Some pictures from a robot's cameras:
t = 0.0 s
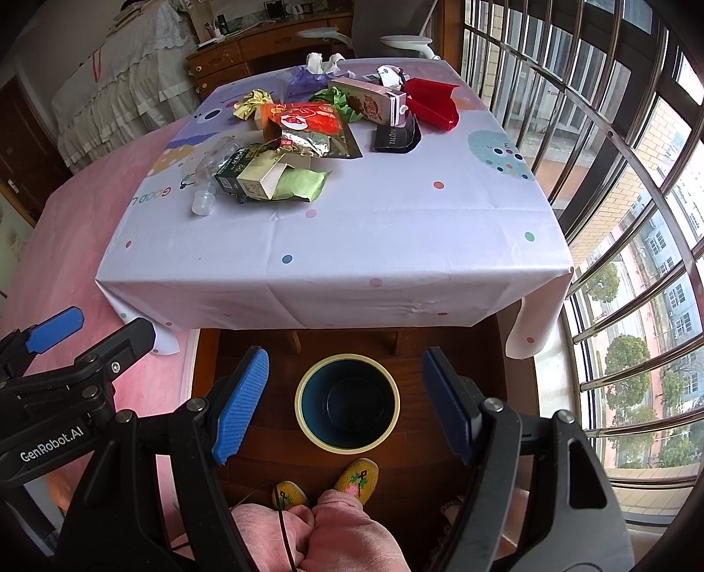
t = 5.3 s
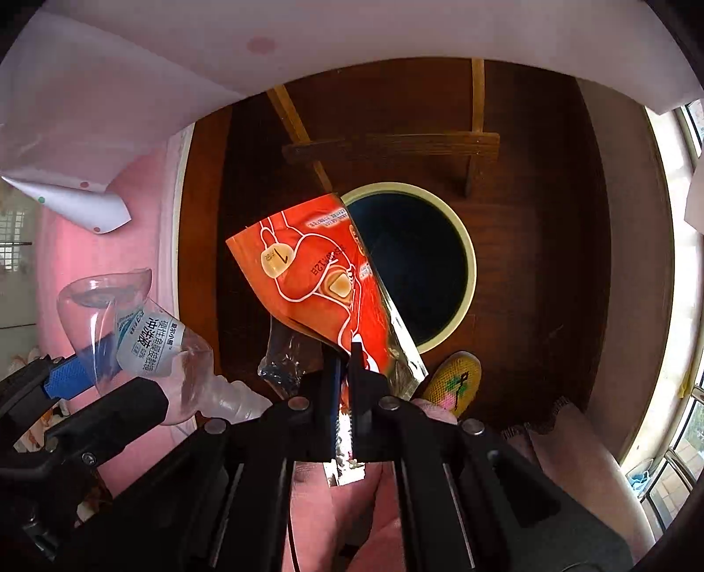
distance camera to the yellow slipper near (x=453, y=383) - 57 centimeters.
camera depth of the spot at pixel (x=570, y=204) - 46 centimeters.
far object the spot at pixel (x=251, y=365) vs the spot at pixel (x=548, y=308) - The spot at pixel (x=251, y=365).
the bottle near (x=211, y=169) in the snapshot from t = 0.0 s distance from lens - 31 centimeters.
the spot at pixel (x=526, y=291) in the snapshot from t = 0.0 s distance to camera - 26 centimeters.
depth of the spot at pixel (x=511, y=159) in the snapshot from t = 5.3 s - 50 centimeters.
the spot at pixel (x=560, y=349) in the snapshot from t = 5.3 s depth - 48 centimeters.
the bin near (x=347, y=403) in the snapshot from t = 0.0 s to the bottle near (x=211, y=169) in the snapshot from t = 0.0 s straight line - 74 centimeters.
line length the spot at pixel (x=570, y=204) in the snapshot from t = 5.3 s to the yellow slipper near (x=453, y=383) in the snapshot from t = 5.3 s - 53 centimeters.
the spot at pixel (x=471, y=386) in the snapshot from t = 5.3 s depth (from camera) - 56 centimeters.
